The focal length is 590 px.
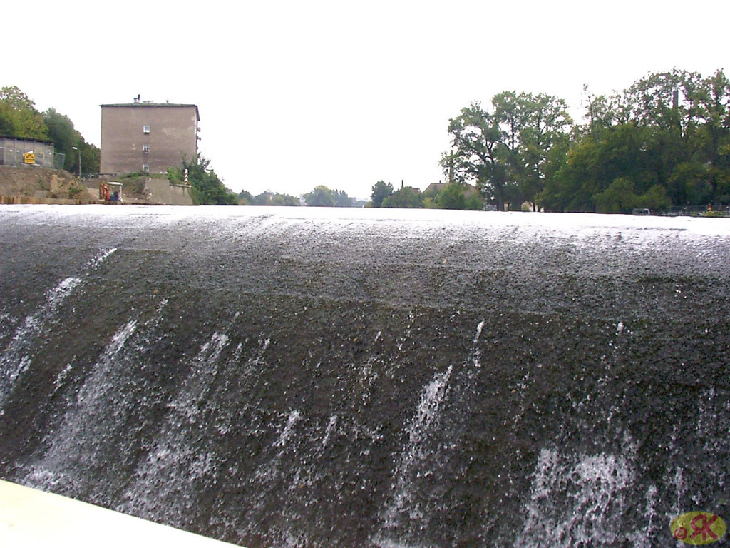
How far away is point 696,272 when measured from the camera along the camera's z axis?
340 cm

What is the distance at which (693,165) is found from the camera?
31719mm

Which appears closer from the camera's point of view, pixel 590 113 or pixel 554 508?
pixel 554 508

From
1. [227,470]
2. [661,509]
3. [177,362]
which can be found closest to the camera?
[661,509]

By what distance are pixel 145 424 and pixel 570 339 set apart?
236 cm

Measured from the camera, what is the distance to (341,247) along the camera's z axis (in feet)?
14.3

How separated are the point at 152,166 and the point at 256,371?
4408cm

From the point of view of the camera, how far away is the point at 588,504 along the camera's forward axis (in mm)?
2477

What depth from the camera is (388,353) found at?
329cm

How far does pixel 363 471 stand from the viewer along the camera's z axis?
2785 millimetres

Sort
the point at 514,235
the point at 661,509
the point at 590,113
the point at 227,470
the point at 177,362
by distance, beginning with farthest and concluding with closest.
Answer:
1. the point at 590,113
2. the point at 514,235
3. the point at 177,362
4. the point at 227,470
5. the point at 661,509

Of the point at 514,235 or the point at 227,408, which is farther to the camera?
the point at 514,235

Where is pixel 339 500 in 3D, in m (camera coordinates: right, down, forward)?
(-0.12, 1.05, 2.72)

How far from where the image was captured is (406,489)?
2695 millimetres

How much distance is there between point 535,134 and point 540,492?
5178cm

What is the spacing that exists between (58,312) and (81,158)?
48.0 m

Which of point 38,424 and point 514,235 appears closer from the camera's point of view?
point 38,424

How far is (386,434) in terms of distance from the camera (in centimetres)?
291

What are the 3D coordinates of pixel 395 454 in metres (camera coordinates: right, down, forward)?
(0.15, 0.87, 2.82)

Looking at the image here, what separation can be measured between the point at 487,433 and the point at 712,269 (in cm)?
174

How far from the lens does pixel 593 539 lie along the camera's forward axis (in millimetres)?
2395

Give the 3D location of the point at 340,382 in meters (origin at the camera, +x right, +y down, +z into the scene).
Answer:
(-0.13, 0.59, 3.20)

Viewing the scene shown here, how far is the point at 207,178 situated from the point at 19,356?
3861cm
